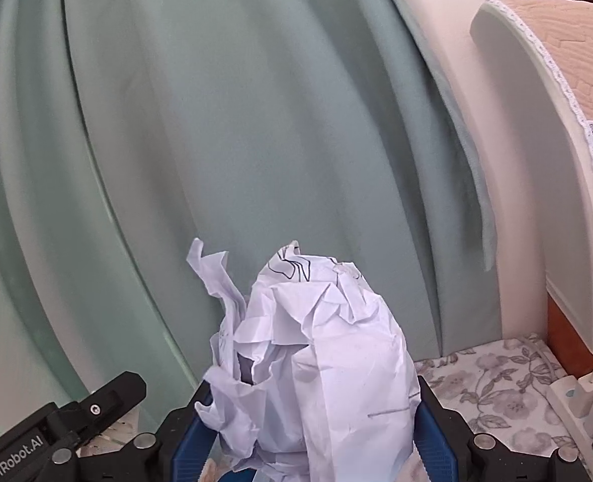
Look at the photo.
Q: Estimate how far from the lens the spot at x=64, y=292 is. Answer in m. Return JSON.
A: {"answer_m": 0.364}
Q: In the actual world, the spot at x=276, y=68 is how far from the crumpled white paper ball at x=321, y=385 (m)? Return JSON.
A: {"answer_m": 0.447}
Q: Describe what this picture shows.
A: A black gripper with blue pads holds up crumpled white paper in front of grey-green curtains, with a floral-patterned surface at the lower right.
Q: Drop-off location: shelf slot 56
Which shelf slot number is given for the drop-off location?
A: The drop-off location is shelf slot 56.
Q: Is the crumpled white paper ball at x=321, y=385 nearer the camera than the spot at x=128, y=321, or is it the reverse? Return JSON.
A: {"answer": "crumpled white paper ball at x=321, y=385"}
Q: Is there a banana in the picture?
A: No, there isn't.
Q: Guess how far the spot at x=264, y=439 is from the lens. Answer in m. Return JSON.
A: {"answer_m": 0.081}
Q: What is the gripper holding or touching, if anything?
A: The gripper is holding a crumpled piece of white paper.
